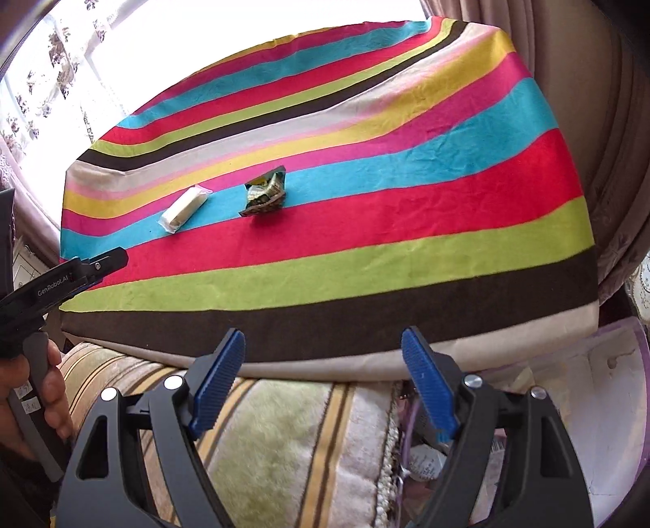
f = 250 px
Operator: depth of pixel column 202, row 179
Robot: around 35.0 cm
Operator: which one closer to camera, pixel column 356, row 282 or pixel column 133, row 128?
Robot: pixel column 356, row 282
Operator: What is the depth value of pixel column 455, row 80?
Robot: around 20.9 cm
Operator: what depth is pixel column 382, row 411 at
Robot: around 14.3 cm
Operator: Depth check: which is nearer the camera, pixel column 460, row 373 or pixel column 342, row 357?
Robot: pixel column 460, row 373
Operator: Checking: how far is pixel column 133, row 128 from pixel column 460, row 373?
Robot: around 80.7 cm
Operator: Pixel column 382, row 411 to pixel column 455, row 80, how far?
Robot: around 35.1 cm
